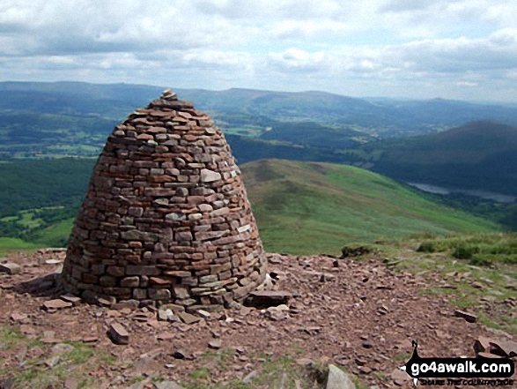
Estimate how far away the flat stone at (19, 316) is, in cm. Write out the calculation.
Edge pixels: (9, 316), (27, 317)
True size ≈ 38.2 cm
Apparent size = sqrt((27 - 9)^2 + (317 - 316)^2) = 18 px
Focal length ≈ 420 px
Distance from the camera = focal length * true size / apparent size = 420 * 38.2 / 18 = 891.3 cm
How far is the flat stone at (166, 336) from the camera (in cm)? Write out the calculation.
Edge pixels: (156, 337), (175, 335)
True size ≈ 37.7 cm
Apparent size = sqrt((175 - 156)^2 + (337 - 335)^2) = 19 px
Distance from the camera = focal length * true size / apparent size = 420 * 37.7 / 19 = 833.4 cm
